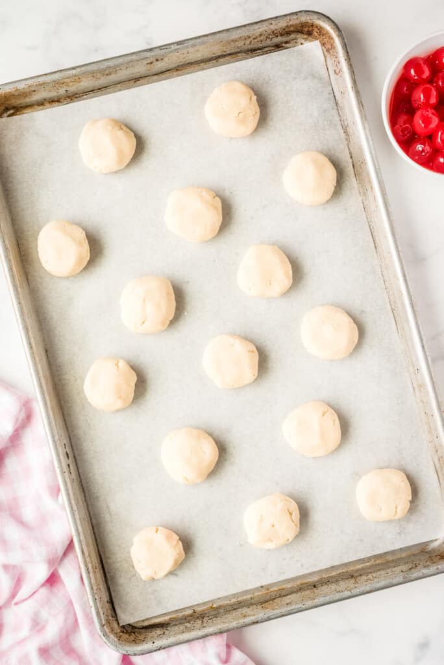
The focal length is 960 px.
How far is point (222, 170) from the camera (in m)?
0.688
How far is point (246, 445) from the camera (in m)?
0.684
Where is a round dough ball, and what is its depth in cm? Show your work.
Location: (312, 430)
Edge pixels: (283, 422), (340, 436)
Apparent size = sqrt((340 - 283)**2 + (436 - 422)**2) = 59 px
Actual size ~ 4.1 cm
Distance = focal length * actual size / apparent size = 960 * 4.1 / 59 = 66.7 cm
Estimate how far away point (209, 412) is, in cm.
68.4
